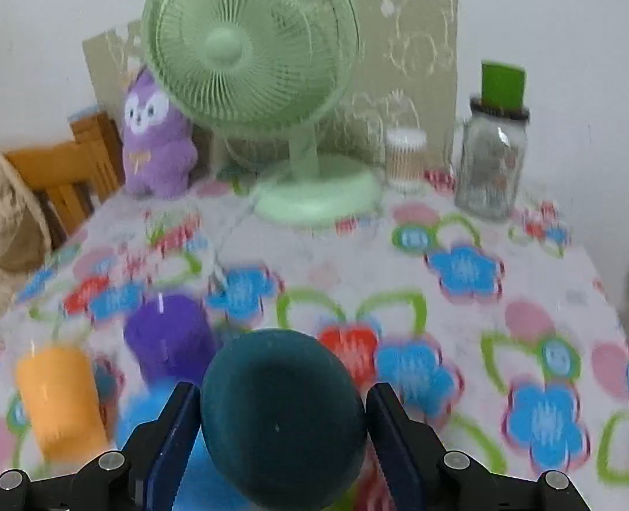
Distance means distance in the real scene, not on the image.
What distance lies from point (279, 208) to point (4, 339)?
37.4cm

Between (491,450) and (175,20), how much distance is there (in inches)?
17.12

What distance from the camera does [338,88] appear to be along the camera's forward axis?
0.992 feet

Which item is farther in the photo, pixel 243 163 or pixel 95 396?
pixel 243 163

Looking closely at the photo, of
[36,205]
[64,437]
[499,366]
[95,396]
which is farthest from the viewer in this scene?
[36,205]

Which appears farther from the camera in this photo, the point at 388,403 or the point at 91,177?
the point at 91,177

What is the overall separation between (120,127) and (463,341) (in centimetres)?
63.3

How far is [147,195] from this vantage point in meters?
0.53

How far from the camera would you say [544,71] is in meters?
0.39

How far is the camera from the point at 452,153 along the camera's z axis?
0.50 metres

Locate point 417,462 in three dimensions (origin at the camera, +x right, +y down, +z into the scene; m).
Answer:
(0.026, 0.049, 0.073)

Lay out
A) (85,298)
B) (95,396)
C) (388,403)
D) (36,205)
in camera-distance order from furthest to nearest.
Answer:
1. (36,205)
2. (85,298)
3. (95,396)
4. (388,403)

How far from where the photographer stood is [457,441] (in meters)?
0.20

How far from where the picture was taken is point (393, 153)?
0.45m

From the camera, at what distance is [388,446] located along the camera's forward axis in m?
0.09

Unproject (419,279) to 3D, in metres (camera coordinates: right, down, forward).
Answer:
(0.098, 0.021, 0.328)

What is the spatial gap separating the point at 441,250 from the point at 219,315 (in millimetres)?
231

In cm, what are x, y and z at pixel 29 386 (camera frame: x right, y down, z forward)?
(-20.0, 8.6, 18.1)

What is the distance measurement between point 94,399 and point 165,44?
0.33m

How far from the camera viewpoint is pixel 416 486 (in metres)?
0.07

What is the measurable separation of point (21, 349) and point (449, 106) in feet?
2.04

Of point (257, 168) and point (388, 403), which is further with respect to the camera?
point (257, 168)

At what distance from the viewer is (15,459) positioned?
0.602 ft
